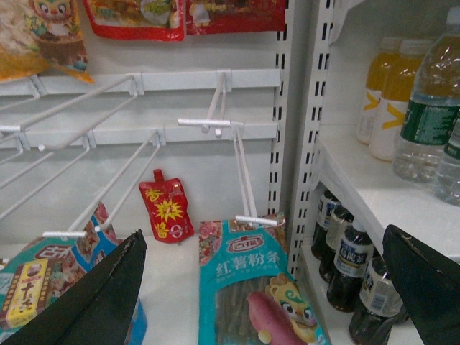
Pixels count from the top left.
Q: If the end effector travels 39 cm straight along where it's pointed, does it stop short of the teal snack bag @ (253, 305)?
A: No
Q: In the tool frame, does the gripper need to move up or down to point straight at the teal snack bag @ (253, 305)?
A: Down
